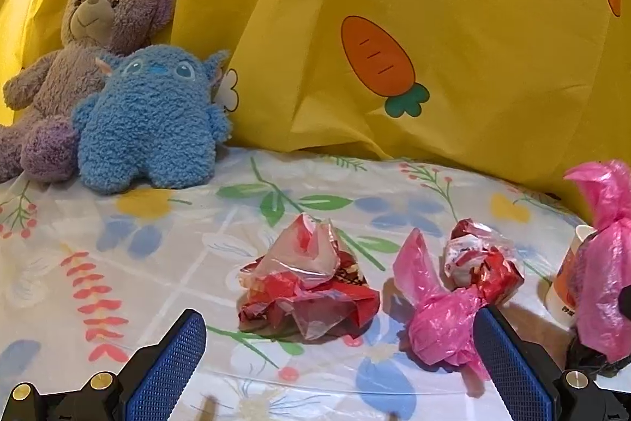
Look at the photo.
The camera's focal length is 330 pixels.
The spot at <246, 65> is 12 cm above the work surface.
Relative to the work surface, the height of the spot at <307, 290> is 5 cm.
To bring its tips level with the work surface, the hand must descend 8 cm.
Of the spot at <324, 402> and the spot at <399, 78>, the spot at <399, 78> is higher.
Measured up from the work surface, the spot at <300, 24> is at 18 cm.
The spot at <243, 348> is 0 cm above the work surface.
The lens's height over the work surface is 18 cm.
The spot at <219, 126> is 5 cm above the work surface.
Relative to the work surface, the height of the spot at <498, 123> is 11 cm.
